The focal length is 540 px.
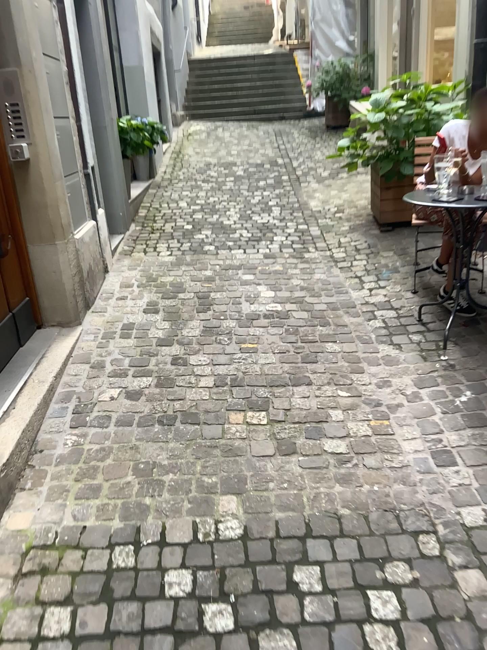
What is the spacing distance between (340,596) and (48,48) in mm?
2906

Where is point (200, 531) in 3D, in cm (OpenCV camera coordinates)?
(-14, 70, 179)

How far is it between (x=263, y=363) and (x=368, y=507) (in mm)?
1011

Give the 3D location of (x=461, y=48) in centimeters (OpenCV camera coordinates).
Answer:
(168, -206, 416)

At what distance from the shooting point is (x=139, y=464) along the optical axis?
2.08 m

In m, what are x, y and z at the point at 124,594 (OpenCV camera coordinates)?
(-0.35, 0.81, 1.59)

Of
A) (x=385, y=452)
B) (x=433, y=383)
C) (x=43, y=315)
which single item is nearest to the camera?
(x=385, y=452)

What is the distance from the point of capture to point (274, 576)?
5.37ft

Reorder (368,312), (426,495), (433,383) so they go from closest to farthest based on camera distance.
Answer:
(426,495)
(433,383)
(368,312)

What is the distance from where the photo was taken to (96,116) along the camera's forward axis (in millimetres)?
4230

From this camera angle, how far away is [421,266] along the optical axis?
369 centimetres

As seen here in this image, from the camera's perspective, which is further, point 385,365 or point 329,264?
point 329,264

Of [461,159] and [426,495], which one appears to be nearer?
[426,495]

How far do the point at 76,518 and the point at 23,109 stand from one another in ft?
6.65

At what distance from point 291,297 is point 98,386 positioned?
1398 millimetres

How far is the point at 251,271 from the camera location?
3.84 metres

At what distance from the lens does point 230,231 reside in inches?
183

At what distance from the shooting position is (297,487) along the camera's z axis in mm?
1964

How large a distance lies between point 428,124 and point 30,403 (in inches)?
127

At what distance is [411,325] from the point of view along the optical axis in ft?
10.0

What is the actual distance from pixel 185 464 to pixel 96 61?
11.9 ft

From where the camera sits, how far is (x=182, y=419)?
92.0 inches
